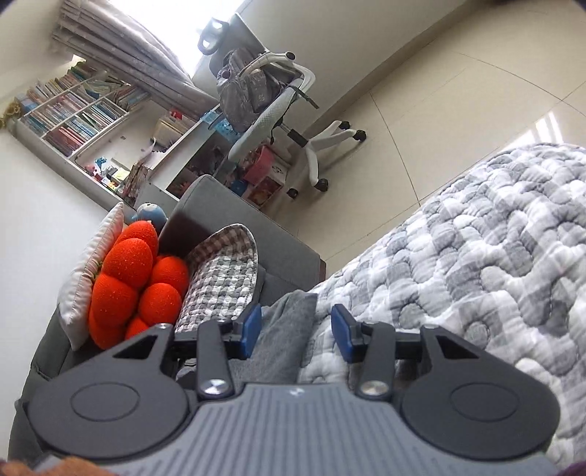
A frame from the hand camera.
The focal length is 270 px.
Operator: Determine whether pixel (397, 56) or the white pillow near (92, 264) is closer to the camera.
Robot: The white pillow near (92, 264)
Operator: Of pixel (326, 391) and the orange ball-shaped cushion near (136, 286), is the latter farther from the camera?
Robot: Yes
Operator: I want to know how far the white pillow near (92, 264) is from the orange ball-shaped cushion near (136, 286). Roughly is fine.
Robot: 6 inches
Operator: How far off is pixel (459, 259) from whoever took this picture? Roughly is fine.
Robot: 5 inches
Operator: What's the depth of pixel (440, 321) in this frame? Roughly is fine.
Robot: 4 inches
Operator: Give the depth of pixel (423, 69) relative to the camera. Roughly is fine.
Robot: 46 inches
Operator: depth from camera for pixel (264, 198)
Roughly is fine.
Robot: 77 inches
